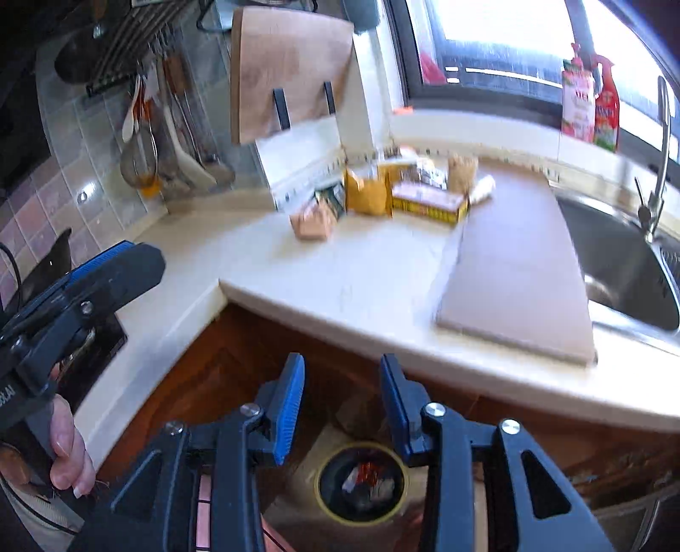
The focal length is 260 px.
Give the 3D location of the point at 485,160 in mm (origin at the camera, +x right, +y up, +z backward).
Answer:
(329, 299, -470)

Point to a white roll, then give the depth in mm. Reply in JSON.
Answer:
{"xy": [483, 189], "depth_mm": 330}

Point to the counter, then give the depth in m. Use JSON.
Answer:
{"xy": [361, 289], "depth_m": 0.264}

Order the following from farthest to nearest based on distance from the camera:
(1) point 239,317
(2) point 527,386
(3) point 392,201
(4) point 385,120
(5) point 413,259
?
(4) point 385,120 → (1) point 239,317 → (3) point 392,201 → (5) point 413,259 → (2) point 527,386

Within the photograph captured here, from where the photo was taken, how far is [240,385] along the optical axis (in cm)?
43.8

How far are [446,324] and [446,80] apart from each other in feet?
2.41

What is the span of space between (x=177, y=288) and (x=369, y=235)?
29.5 centimetres

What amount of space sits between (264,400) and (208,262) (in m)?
0.35

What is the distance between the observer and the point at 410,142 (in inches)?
22.42

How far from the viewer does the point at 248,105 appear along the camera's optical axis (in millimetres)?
287

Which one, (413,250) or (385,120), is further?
(385,120)

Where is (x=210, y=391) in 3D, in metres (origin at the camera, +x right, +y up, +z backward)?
(-0.219, -0.166, -0.373)

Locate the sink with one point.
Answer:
(616, 272)

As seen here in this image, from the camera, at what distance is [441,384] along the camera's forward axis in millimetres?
215

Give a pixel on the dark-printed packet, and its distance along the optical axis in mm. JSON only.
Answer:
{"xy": [330, 198], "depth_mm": 360}

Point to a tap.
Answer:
(664, 150)

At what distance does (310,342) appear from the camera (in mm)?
334

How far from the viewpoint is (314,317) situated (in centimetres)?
25.2

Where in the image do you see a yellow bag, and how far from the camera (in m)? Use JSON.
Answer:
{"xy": [368, 193], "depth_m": 0.343}

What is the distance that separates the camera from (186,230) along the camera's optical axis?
0.50m

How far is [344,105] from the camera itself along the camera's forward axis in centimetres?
48.8

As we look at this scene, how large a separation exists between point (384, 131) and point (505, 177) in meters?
0.32

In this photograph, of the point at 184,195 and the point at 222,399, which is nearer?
the point at 222,399
